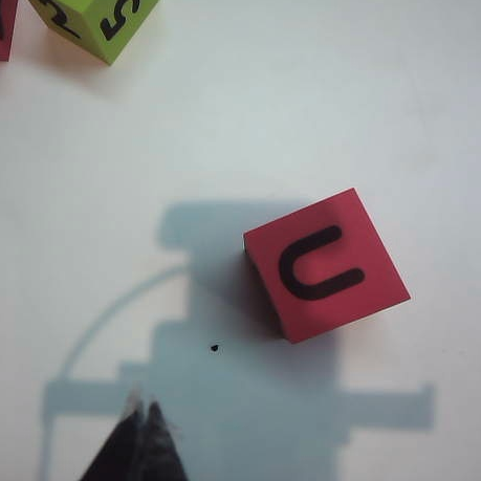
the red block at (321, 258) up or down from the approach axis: down
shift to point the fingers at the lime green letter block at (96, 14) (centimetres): left 4.1, up 4.7
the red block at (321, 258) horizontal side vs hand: right
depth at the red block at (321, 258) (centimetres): 19.5
